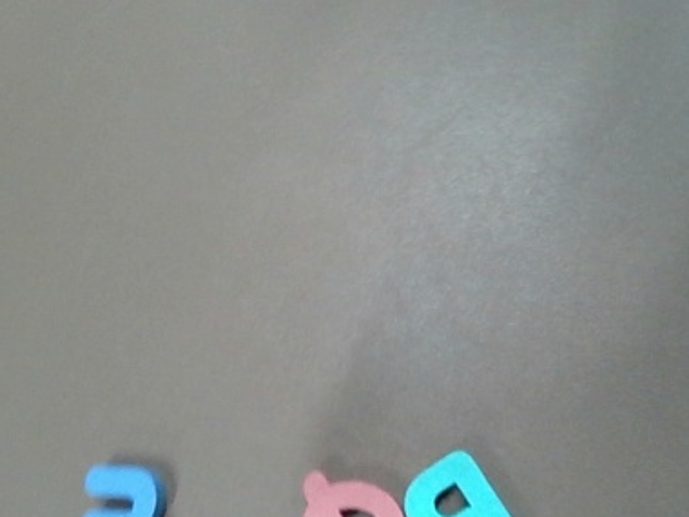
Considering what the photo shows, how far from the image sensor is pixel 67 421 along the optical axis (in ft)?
0.75

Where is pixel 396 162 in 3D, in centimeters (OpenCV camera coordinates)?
(1.7, -3.1, 23.3)

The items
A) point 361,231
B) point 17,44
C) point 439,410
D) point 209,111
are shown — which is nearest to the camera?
point 439,410

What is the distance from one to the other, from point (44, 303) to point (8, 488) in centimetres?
6.2

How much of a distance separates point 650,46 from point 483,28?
54 millimetres

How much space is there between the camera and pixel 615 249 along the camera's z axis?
21.1 centimetres

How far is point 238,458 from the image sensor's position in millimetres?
215

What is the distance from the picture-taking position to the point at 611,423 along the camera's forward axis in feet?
0.65

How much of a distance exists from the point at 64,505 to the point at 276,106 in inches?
5.84

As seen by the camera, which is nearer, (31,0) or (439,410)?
(439,410)

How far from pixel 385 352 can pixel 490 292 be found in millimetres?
37

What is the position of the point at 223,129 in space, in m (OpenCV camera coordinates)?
(-0.041, -0.044, 0.249)

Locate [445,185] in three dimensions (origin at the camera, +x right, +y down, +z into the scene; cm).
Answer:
(3.3, -2.3, 22.8)

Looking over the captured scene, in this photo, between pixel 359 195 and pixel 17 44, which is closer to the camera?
pixel 359 195

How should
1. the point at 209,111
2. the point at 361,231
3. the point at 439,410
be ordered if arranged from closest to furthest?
1. the point at 439,410
2. the point at 361,231
3. the point at 209,111

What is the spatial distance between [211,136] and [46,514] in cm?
13.5

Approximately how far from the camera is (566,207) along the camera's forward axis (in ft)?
0.71

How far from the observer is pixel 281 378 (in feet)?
0.72

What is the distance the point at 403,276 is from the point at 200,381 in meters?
0.07

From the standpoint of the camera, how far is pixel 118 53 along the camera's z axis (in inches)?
10.47

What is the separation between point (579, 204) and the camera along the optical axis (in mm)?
218

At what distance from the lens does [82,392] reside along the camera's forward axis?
230 mm
